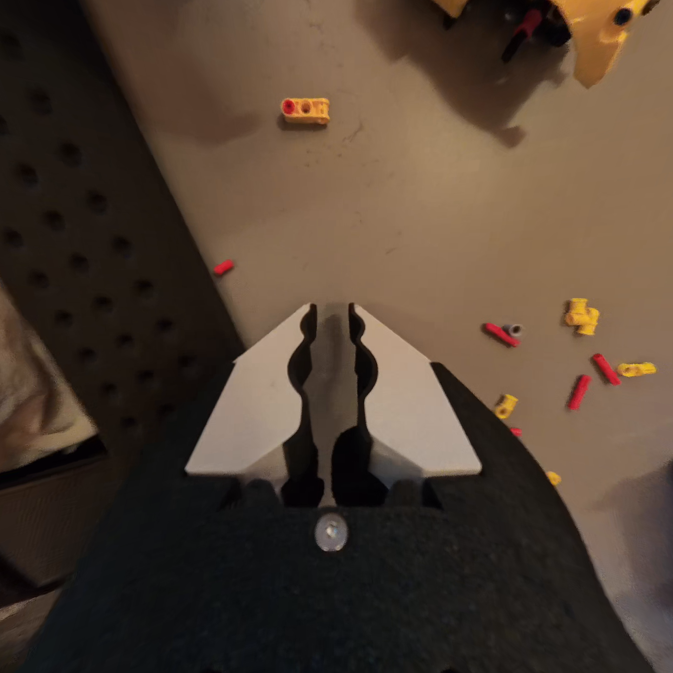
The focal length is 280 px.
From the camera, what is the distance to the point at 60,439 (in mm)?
264

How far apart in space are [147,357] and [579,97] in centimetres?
26.5

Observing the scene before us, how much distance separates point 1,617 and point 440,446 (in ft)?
1.368

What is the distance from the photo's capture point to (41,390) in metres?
0.218

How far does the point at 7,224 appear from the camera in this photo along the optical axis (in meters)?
0.136

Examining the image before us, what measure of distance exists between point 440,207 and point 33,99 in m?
0.197

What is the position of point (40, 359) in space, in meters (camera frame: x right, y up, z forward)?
(-0.222, -0.017, 0.213)

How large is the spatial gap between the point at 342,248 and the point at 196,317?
0.292 feet

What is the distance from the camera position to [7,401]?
0.642ft

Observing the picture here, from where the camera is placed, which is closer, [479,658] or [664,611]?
[479,658]

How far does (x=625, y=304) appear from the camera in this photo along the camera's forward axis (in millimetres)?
171

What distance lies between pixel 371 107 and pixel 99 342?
0.619 ft

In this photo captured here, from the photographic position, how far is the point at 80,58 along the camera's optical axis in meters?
0.126

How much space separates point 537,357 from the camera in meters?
0.178

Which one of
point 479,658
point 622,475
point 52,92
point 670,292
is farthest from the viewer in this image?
point 622,475

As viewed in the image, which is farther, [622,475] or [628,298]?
[622,475]

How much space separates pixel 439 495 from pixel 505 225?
0.158m

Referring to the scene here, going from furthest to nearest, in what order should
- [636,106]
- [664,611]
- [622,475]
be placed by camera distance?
[664,611], [622,475], [636,106]

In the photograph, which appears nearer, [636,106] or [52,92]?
[52,92]

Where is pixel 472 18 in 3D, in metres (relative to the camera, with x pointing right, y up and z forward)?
(0.066, 0.156, 0.138)

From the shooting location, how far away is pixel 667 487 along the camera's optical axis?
0.199 metres

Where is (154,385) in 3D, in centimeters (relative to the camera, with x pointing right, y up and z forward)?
(-10.1, -2.7, 15.7)

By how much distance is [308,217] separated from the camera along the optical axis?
158 mm
